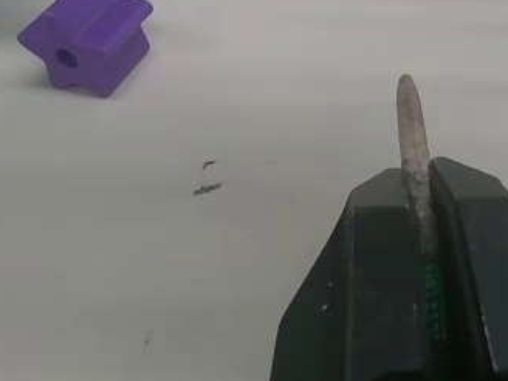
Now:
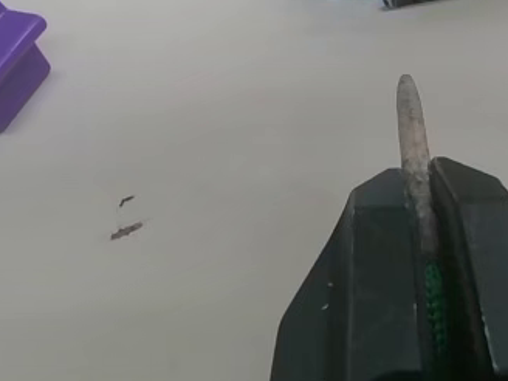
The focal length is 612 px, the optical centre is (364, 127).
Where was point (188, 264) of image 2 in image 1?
[258, 221]
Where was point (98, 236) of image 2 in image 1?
[181, 191]
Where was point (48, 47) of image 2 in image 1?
[150, 29]
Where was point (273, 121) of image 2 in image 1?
[339, 111]
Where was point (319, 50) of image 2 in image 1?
[384, 53]
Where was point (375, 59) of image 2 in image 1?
[433, 66]
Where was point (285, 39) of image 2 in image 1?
[355, 41]
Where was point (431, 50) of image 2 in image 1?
[484, 63]
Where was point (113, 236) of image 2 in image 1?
[195, 192]
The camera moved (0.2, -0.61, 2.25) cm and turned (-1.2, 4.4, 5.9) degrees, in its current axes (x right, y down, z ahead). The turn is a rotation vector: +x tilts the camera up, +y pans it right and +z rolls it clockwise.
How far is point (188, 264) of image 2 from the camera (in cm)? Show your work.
Match in image 1: (258, 221)
Lens distortion: small
Without the rotation = (258, 221) rotated by (1.2, -4.4, -5.9) degrees = (219, 222)
Shift in y = 222 - 264 = -42 px
Pixels from centre = 222 - 127 = 95 px
Depth = (focal length × move down - pixels from centre × move ahead) / shift = (612 × (-0.61) - 95 × 2.25) / (-42) = (-373.32 - 213.75) / (-42) = -587.07 / (-42) = 14.0 cm
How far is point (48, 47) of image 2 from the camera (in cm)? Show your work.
Match in image 1: (150, 29)
Lens distortion: small
Without the rotation = (150, 29) rotated by (1.2, -4.4, -5.9) degrees = (85, 38)
Shift in x = 85 - 48 = 37 px
Pixels from centre = 85 - 364 = -279 px
Depth = (focal length × move right - pixels from centre × move ahead) / shift = (612 × 0.2 - (-279) × 2.25) / 37 = (122.4 - (-627.75)) / 37 = 750.15 / 37 = 20.3 cm
